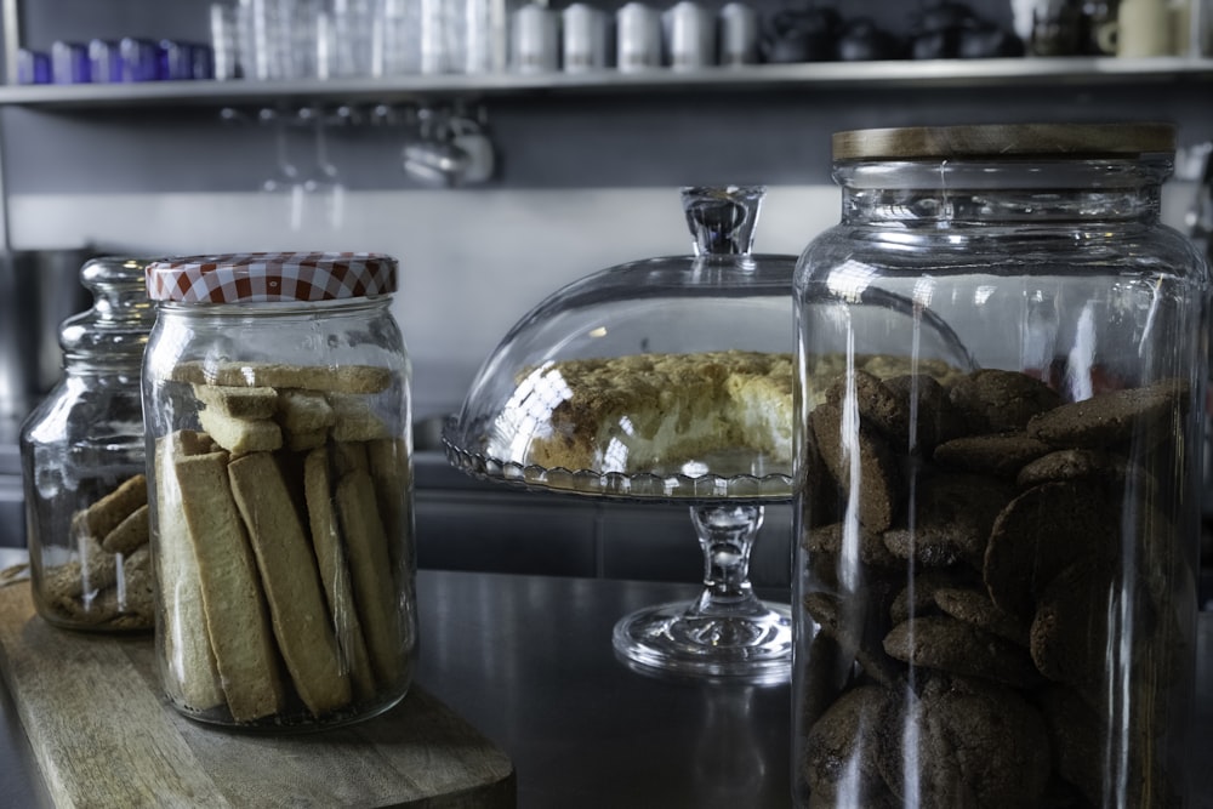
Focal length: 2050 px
### How wide should I open the fingers to get around the glass jar at pixel x=282, y=486 in cm? Round it. Return JSON.
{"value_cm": 12}

### Judging from the image, how far is the wooden jar lid at pixel x=1003, y=142 from the glass jar with glass lid at pixel x=94, y=463 in cm? Round it. Return JSON.
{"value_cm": 54}

### What would the wooden jar lid at pixel x=1003, y=142 measure tip to tip in cm? Round it. Return JSON.
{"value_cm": 13}

### Which is the far one, the wooden jar lid at pixel x=1003, y=142 or the glass jar at pixel x=282, y=486? Return JSON.
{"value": "glass jar"}

